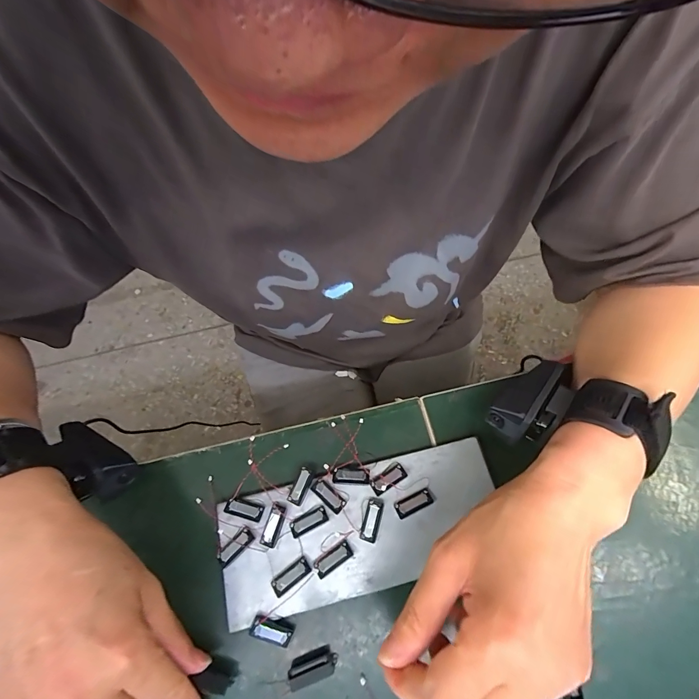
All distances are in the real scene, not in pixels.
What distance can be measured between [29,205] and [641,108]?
0.351 metres

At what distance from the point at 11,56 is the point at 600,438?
35.4 cm

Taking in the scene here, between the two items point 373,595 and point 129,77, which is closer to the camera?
point 129,77

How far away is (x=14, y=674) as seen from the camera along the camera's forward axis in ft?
0.578

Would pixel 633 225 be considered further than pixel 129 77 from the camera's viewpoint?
Yes

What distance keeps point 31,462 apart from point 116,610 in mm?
104

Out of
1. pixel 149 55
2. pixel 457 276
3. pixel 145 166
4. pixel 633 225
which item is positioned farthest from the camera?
pixel 457 276

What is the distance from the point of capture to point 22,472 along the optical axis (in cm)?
21.3

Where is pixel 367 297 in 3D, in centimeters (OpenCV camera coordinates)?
(1.7, -4.8, 33.5)

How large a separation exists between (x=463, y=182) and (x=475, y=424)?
179 millimetres

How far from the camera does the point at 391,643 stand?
0.185 metres

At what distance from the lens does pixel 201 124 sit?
0.200m

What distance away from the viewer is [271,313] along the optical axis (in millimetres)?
327

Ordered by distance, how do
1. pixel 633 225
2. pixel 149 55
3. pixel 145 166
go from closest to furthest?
pixel 149 55
pixel 145 166
pixel 633 225

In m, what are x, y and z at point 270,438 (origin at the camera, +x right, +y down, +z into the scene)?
(-0.064, 0.071, 0.291)

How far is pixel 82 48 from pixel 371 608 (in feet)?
1.168

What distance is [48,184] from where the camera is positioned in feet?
0.702

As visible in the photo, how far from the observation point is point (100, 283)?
294 mm

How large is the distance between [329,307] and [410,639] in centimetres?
24.8

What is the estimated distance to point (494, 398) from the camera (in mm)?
289

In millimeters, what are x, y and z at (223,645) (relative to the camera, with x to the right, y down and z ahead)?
(-85, 199, 243)

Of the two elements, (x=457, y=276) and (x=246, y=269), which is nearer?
(x=246, y=269)

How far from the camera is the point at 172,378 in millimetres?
1069
